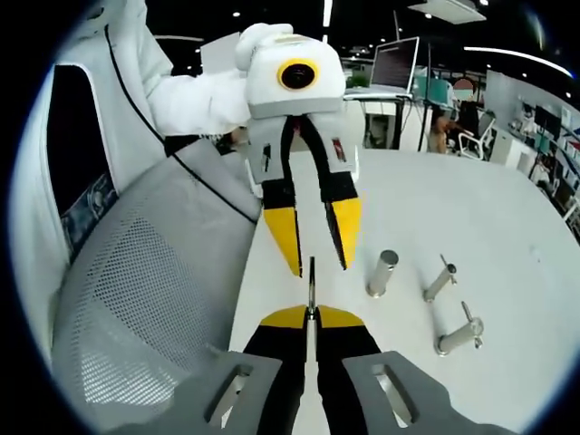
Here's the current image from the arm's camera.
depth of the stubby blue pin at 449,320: no stubby blue pin in view
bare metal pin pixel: 382,272
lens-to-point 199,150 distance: 25.0 cm
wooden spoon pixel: not visible
